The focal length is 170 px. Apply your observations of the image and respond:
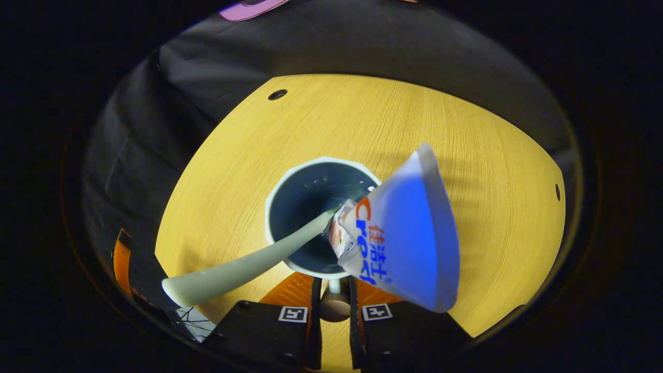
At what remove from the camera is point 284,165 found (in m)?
0.26

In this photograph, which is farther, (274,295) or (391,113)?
(391,113)

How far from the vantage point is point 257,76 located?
395 millimetres

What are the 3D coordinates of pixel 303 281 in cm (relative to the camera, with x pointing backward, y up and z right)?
(-9.8, -7.1, -2.0)

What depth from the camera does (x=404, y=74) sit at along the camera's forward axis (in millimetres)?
284

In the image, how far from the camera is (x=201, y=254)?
22.3 cm

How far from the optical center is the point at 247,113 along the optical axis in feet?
1.24

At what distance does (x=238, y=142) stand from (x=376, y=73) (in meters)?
0.39

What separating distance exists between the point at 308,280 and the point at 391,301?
5.8 cm

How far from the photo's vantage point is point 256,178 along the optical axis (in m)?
0.26

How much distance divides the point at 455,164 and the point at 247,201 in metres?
0.34

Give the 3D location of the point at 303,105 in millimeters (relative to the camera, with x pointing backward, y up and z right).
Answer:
(-330, 218, -66)

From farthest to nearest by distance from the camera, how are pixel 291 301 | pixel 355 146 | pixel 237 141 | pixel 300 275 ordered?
pixel 237 141
pixel 355 146
pixel 300 275
pixel 291 301

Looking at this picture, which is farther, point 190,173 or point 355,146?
point 190,173

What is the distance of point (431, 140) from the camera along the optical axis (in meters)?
0.23

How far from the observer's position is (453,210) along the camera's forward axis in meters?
0.18

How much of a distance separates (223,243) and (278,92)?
0.46 metres

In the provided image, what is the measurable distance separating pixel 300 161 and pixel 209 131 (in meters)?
0.68

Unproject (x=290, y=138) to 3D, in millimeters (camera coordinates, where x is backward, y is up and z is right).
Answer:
(-286, 110, -78)

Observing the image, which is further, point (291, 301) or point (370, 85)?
point (370, 85)

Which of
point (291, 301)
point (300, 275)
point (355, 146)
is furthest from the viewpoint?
point (355, 146)

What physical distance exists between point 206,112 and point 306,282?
787 mm

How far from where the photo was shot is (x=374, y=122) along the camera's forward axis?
0.877ft
